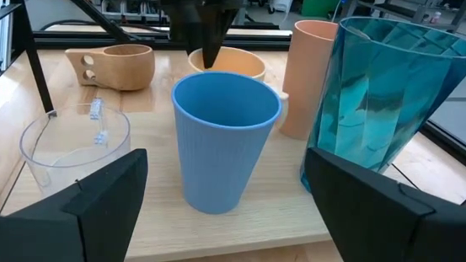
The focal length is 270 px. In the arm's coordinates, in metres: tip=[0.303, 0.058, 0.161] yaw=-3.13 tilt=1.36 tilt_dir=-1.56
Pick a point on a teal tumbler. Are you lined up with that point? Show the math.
Teal tumbler: at (397, 69)
Spot straight below the gripper: below the image
Error right in the image ≈ 0.115 m
Error up in the image ≈ 0.079 m
Image right, in the arm's axes = (cos(yaw), sin(yaw)) = (cos(-3.13), sin(-3.13)) = (-1.000, -0.012)
Image up, in the arm's axes = (-sin(yaw), cos(yaw)) = (0.012, -1.000)
Move = error right * image right + error up * image up = 0.115 * (-1.000, -0.012) + 0.079 * (0.012, -1.000) = (-0.114, -0.080) m
Target = tip + move = (0.303, 0.058) + (-0.114, -0.080) = (0.189, -0.022) m
Length of the move = sqrt((-0.114)^2 + (-0.080)^2) = 0.139 m
Lined up (within 0.02 m)? 0.139 >= 0.02, so no
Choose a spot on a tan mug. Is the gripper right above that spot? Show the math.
Tan mug: at (118, 67)
Spot straight below the gripper: below the image
Error right in the image ≈ -0.144 m
Error up in the image ≈ 0.342 m
Image right, in the arm's axes = (cos(yaw), sin(yaw)) = (cos(-3.13), sin(-3.13)) = (-1.000, -0.012)
Image up, in the arm's axes = (-sin(yaw), cos(yaw)) = (0.012, -1.000)
Move = error right * image right + error up * image up = -0.144 * (-1.000, -0.012) + 0.342 * (0.012, -1.000) = (0.148, -0.340) m
Target = tip + move = (0.303, 0.058) + (0.148, -0.340) = (0.451, -0.282) m
Length of the move = sqrt(0.148^2 + (-0.340)^2) = 0.371 m
Lined up (within 0.02 m)? 0.371 >= 0.02, so no
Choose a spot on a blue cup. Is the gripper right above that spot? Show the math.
Blue cup: at (227, 105)
Spot straight below the gripper: below the image
Error right in the image ≈ 0.016 m
Error up in the image ≈ 0.130 m
Image right, in the arm's axes = (cos(yaw), sin(yaw)) = (cos(-3.13), sin(-3.13)) = (-1.000, -0.012)
Image up, in the arm's axes = (-sin(yaw), cos(yaw)) = (0.012, -1.000)
Move = error right * image right + error up * image up = 0.016 * (-1.000, -0.012) + 0.130 * (0.012, -1.000) = (-0.014, -0.130) m
Target = tip + move = (0.303, 0.058) + (-0.014, -0.130) = (0.289, -0.072) m
Length of the move = sqrt((-0.014)^2 + (-0.130)^2) = 0.131 m
Lined up (within 0.02 m)? 0.131 >= 0.02, so no
